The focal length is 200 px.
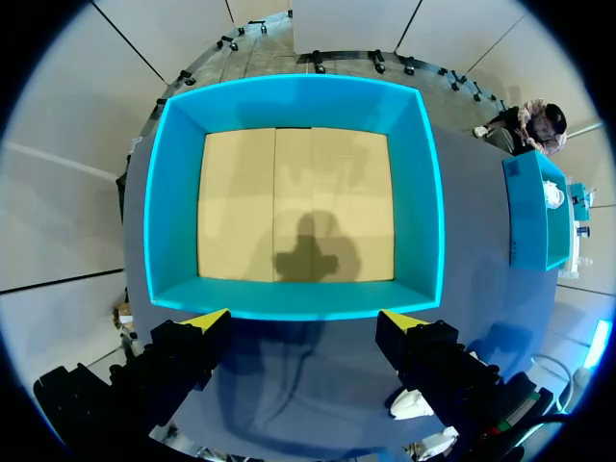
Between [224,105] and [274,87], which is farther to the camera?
[224,105]

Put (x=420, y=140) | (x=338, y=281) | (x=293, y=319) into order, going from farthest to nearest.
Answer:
(x=338, y=281) → (x=420, y=140) → (x=293, y=319)

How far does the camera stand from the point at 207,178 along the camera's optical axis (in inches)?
13.25

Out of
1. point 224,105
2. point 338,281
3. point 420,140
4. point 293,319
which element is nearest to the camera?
point 293,319

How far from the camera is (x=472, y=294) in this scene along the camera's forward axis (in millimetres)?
346

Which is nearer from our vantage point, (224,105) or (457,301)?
(224,105)

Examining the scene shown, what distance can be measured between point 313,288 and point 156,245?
0.239 m

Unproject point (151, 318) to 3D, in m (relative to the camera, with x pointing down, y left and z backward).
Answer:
(0.190, 0.356, -0.340)

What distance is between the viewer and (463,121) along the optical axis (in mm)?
1137

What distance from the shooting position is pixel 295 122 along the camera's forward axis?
1.055 ft

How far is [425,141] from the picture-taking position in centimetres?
21.2

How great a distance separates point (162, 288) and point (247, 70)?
1.651 metres

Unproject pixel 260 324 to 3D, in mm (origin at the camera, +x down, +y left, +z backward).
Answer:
(163, 84, -342)

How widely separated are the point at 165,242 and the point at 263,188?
7.28 inches

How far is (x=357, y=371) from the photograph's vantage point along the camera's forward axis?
0.343 metres

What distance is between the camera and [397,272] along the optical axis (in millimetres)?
325

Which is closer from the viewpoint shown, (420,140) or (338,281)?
(420,140)

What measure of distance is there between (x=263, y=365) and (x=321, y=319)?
24.2cm

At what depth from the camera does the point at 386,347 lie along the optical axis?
0.081 meters

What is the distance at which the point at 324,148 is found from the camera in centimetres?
33.8

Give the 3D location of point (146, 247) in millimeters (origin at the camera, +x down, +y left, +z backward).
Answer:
(15, 203, -201)

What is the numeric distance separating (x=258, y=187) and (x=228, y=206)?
0.207 feet

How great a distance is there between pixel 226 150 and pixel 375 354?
1.618ft
